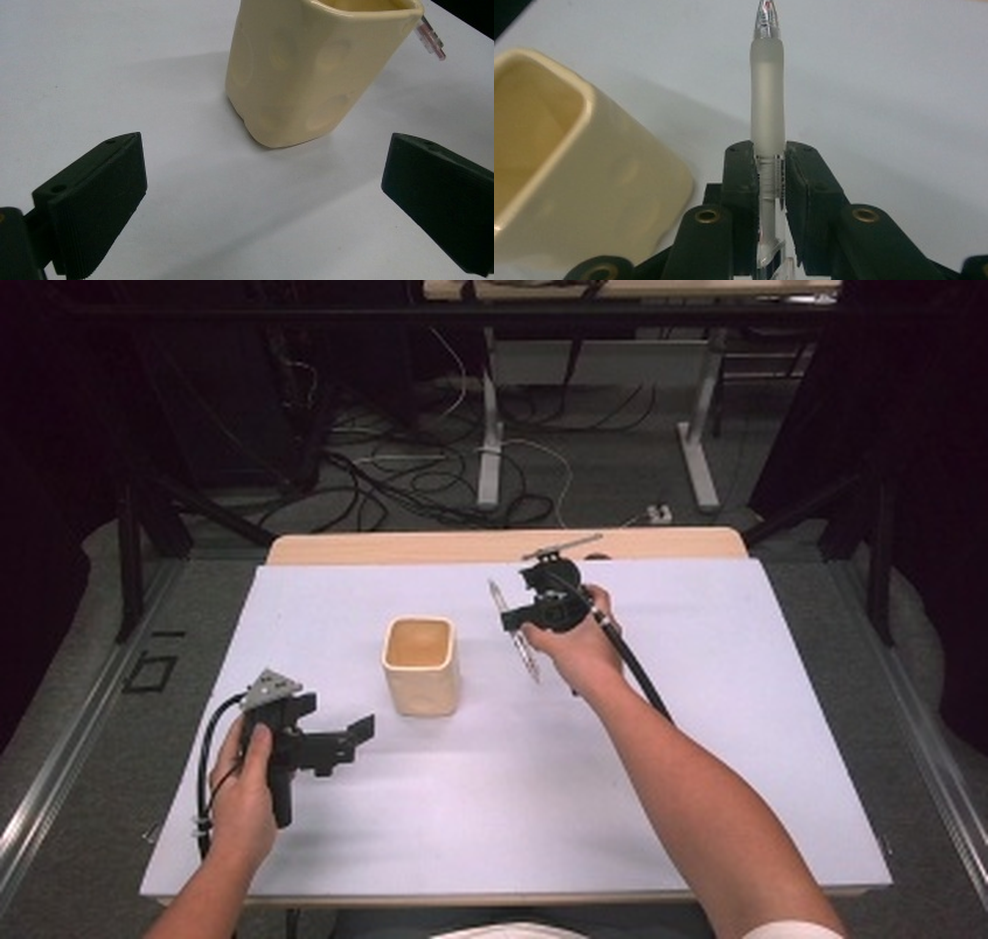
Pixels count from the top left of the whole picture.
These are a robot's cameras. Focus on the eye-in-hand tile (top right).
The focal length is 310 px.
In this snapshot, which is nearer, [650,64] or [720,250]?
[720,250]

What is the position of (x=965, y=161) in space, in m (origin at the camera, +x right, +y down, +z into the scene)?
(0.128, 0.013, 0.174)

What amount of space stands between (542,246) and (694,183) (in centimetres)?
10.5

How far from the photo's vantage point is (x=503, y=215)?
0.107 m

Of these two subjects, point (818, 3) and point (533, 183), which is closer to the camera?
point (533, 183)

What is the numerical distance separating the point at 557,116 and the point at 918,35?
24.2 cm

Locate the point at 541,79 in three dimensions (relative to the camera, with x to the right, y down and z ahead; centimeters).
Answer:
(-10.2, -3.1, 15.9)

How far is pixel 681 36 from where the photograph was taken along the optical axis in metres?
0.287

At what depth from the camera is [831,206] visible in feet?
0.239

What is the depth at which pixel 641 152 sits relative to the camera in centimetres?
14.8

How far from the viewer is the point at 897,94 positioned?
0.665ft

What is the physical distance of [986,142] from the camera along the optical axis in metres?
0.175

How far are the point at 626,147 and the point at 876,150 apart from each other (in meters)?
0.145

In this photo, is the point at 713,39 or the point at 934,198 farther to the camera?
the point at 713,39

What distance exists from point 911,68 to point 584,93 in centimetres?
19.8

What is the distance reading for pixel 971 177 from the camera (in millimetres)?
170

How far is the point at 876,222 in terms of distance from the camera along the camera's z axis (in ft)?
0.218
